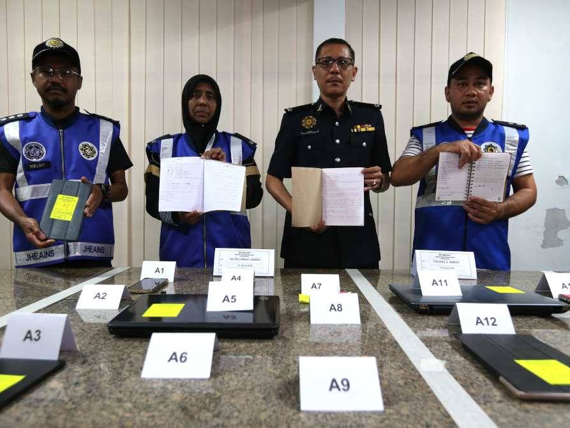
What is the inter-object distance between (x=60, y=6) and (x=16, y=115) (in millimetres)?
1427

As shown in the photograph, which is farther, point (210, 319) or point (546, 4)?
point (546, 4)

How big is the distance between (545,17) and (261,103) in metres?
2.18

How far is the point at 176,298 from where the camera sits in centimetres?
87

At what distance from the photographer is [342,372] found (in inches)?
20.5

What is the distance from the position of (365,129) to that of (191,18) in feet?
5.49

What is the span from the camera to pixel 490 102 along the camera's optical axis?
2821 mm

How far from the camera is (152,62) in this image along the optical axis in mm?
2752

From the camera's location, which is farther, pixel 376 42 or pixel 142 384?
pixel 376 42

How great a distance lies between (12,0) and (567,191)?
4.35 m

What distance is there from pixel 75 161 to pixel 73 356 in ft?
4.64

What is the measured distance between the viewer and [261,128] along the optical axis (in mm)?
2806

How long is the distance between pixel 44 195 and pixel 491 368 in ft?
6.15

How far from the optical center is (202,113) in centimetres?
204

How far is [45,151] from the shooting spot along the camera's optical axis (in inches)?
69.2

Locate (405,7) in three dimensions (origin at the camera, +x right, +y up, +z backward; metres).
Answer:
(0.87, 1.50, -2.75)

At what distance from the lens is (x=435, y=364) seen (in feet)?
2.06

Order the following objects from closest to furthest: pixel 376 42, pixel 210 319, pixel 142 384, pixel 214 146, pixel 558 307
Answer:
1. pixel 142 384
2. pixel 210 319
3. pixel 558 307
4. pixel 214 146
5. pixel 376 42

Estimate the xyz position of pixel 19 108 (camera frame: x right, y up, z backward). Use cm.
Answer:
(-197, 79, -275)

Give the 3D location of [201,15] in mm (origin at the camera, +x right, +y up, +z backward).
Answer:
(-615, 1460, -2743)

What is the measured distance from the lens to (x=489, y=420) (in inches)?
18.3

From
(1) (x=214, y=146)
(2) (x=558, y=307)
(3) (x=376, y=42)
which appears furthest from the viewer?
(3) (x=376, y=42)

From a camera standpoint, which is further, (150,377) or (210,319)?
(210,319)
